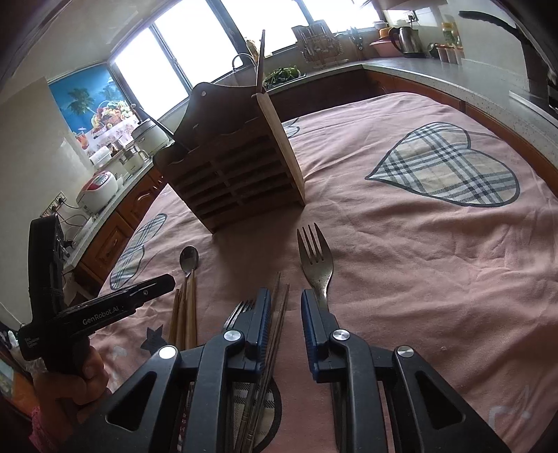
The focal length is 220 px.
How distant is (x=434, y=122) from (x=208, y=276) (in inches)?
16.29

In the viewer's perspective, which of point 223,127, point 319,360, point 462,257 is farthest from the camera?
point 223,127

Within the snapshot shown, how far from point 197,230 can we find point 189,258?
0.069 meters

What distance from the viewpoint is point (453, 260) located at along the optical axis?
0.129 meters

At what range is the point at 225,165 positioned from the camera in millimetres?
219

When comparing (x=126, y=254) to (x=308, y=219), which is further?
(x=126, y=254)

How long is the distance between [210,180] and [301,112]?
46.29 inches

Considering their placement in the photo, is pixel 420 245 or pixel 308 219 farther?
pixel 308 219

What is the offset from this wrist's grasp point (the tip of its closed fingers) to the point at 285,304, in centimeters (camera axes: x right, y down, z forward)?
(0.1, 1.7, 4.2)

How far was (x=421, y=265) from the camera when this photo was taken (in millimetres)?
140

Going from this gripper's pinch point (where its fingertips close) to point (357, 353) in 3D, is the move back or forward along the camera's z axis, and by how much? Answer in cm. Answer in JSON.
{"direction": "back", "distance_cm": 6.2}

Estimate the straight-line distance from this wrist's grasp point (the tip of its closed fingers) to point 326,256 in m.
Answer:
0.071

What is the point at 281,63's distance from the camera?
129.5cm

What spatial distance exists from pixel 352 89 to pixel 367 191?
1165 mm

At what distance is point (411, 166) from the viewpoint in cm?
21.8

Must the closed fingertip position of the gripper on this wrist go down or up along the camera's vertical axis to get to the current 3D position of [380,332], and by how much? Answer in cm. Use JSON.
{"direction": "down", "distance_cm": 2.5}

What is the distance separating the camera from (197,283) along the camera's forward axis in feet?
0.764

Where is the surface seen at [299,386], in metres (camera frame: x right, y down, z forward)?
(0.010, 0.101, 0.121)

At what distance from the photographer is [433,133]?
235 millimetres

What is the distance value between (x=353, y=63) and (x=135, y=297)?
152.6cm

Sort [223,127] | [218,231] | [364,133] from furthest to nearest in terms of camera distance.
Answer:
1. [364,133]
2. [218,231]
3. [223,127]

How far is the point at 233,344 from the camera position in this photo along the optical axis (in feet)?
0.240

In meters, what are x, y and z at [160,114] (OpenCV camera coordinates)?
(-1.383, -1.406, 1.819)

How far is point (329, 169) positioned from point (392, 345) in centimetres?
23.8

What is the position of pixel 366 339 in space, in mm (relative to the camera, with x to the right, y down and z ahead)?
(54, 66, 123)

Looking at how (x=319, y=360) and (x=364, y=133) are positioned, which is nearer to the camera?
(x=319, y=360)

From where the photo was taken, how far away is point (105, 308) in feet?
0.345
